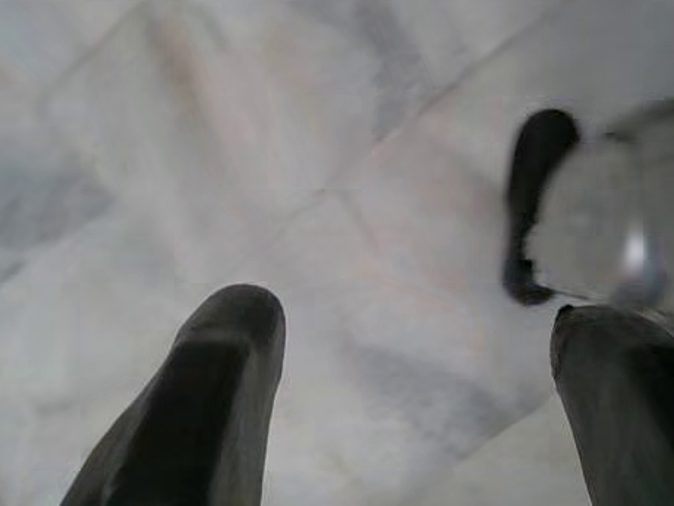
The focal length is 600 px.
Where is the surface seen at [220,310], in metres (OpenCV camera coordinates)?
(-0.017, 0.008, 0.087)

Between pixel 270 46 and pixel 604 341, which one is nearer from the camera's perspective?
pixel 604 341

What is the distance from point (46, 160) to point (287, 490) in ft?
1.52

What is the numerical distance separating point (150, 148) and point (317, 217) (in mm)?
200

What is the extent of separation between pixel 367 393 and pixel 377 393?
0.45 inches

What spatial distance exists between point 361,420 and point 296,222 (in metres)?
0.23

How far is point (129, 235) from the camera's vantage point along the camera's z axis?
2.235 ft

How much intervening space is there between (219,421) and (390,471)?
0.65 metres

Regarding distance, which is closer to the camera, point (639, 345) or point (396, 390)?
point (639, 345)

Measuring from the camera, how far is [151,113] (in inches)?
26.07

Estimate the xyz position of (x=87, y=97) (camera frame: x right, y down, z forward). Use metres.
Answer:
(-0.273, -0.171, 0.672)

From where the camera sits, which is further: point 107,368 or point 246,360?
point 107,368

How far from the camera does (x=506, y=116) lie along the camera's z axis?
0.60 meters

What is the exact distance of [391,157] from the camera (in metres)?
0.62

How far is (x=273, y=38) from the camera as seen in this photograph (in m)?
0.63

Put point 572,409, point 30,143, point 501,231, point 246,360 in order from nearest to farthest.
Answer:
1. point 246,360
2. point 572,409
3. point 501,231
4. point 30,143

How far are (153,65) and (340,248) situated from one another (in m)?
0.28

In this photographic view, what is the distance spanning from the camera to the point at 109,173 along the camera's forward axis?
2.220 feet

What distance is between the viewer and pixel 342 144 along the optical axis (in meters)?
0.63

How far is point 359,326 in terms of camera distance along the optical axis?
65.4 cm

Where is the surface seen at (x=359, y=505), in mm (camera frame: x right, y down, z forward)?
(27, 287, 677)

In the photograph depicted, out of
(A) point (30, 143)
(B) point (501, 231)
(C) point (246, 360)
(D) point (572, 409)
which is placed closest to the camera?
(C) point (246, 360)

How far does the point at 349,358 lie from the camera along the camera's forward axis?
660mm
